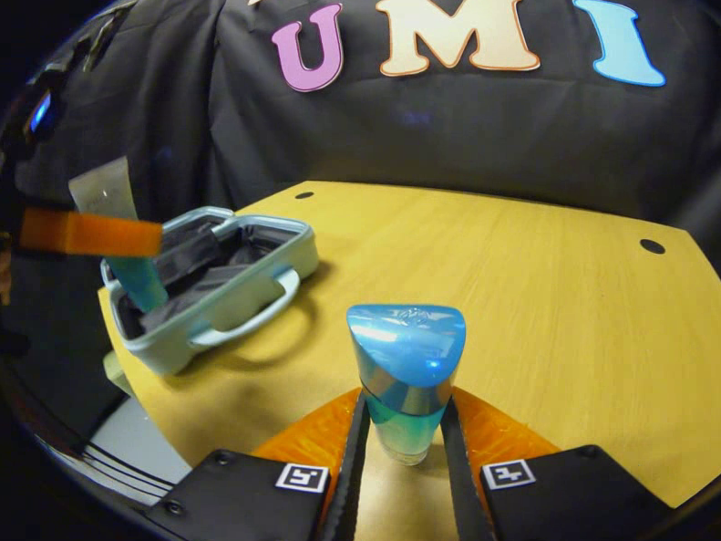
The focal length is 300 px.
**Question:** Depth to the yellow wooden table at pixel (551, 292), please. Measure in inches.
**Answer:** In camera coordinates, the yellow wooden table at pixel (551, 292) has a depth of 13 in.

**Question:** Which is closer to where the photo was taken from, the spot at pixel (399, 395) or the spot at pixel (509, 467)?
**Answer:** Weighing the spot at pixel (399, 395) against the spot at pixel (509, 467) for camera distance, the nearer is the spot at pixel (509, 467).

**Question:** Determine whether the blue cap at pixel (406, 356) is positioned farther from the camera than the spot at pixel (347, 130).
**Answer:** No

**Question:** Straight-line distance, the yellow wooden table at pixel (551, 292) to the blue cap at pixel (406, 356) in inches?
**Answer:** Measured in 3D, the distance from the yellow wooden table at pixel (551, 292) to the blue cap at pixel (406, 356) is 13 in.

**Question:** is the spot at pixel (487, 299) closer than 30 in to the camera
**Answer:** Yes

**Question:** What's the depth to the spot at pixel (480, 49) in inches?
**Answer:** Looking through the camera, the spot at pixel (480, 49) is about 16 in away.

